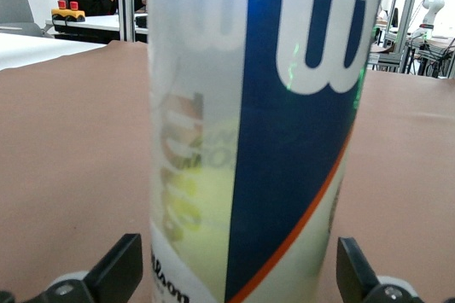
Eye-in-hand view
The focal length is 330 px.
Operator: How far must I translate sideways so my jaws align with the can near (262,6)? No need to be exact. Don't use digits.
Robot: right: one centimetre
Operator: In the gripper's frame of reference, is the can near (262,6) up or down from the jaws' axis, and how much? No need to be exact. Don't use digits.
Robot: up: ten centimetres
